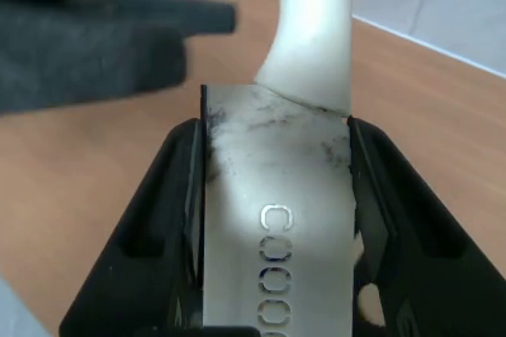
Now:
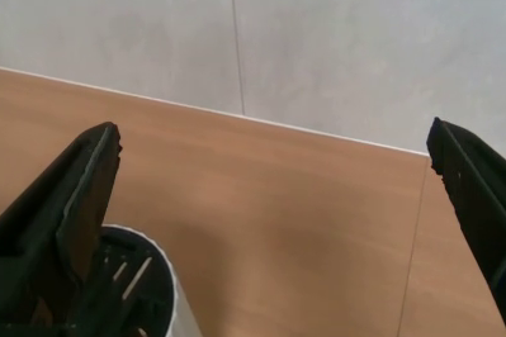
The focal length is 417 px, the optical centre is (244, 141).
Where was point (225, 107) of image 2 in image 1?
[393, 20]
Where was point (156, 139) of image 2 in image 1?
hidden
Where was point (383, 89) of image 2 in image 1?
out of view
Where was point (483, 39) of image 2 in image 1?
out of view
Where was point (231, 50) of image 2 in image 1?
out of view
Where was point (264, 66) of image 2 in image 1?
out of view
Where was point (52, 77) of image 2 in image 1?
out of view
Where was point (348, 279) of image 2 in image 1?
out of view
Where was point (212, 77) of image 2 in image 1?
out of view
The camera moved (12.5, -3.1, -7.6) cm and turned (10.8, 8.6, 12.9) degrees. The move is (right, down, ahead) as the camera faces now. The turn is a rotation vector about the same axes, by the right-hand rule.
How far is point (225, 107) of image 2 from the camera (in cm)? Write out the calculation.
Same point in image 1: (393, 20)
Lens distortion: small
Corrected for the turn = (393, 20) rotated by (-10.8, -8.6, -12.9) degrees = (302, 83)
Parallax in x = 302 - 225 = 77 px
Pixels from centre = 302 - 244 = 58 px
Depth = (focal length · move right - pixels from centre · move ahead) / parallax = (417 · 12.5 - 58 · (-7.6)) / 77 = (5212.5 - (-440.8)) / 77 = 5653.3 / 77 = 73.4 cm
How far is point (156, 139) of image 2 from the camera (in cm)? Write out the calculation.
Same point in image 1: hidden, so can't triangulate
Estimated depth ≈ 74.2 cm
